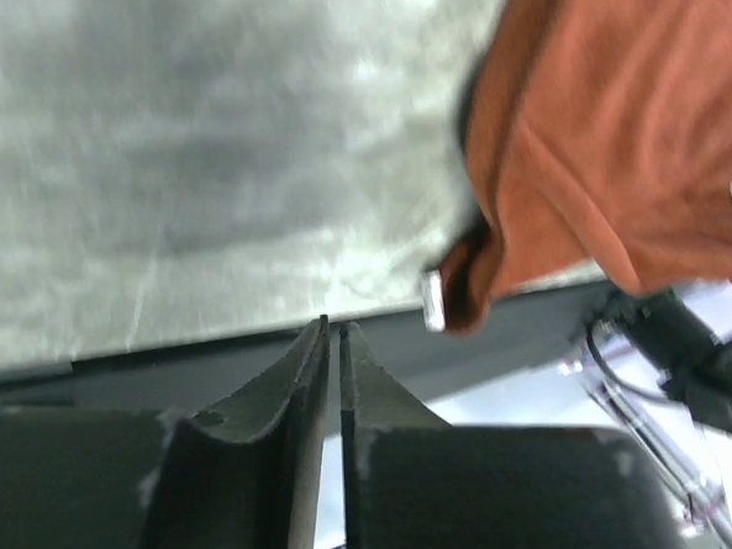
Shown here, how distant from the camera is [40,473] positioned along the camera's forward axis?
31 millimetres

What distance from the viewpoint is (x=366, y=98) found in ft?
0.47

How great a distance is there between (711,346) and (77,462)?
1.720ft

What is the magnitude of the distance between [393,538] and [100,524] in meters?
0.02

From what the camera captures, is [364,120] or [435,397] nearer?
[364,120]

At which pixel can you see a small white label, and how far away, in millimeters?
[432,297], 244 millimeters

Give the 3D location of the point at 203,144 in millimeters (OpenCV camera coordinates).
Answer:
(-44, -35, 128)

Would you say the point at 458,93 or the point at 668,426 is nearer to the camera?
the point at 458,93

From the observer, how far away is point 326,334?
0.13 m

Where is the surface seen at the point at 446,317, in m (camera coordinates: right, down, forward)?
(0.041, 0.022, 0.250)

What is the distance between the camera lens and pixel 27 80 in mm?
97

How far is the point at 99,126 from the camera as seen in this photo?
111 millimetres

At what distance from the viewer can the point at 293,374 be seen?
0.10 m

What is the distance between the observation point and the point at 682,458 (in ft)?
2.25

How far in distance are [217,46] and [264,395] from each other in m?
0.08

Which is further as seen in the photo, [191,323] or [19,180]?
[191,323]

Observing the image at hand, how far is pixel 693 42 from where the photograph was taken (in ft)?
0.66

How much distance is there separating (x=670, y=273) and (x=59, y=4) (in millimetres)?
349
